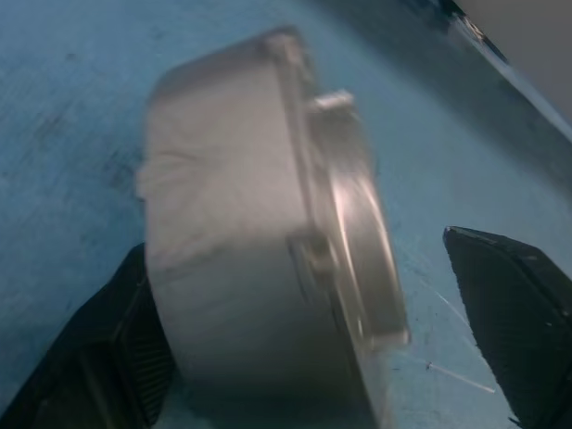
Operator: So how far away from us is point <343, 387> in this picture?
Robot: ~2.4 inches.
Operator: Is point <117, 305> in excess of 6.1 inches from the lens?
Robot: No.
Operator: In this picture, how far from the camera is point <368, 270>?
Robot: ~2.6 inches.
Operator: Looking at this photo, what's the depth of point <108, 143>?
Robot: ~4.6 inches.
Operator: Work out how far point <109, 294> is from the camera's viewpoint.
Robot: ~2.7 inches.
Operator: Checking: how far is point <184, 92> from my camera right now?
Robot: ~2.9 inches.
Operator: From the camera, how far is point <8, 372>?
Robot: ~3.0 inches.
